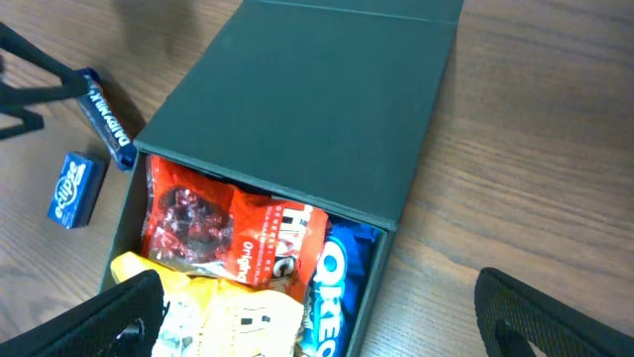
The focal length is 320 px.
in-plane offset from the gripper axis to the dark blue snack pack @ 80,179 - 24.8 cm left; 7.1 cm down
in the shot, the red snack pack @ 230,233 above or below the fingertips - Above
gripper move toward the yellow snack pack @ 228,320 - 5.9 cm left; 10.8 cm down; 8.5 cm forward
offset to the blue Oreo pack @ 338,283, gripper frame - 1.6 cm right; 9.1 cm down; 10.3 cm forward
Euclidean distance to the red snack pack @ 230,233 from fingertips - 15.8 cm
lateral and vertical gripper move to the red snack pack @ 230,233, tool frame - 6.3 cm left; 6.7 cm down
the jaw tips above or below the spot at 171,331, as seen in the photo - Above
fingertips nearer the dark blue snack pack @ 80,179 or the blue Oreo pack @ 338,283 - The blue Oreo pack
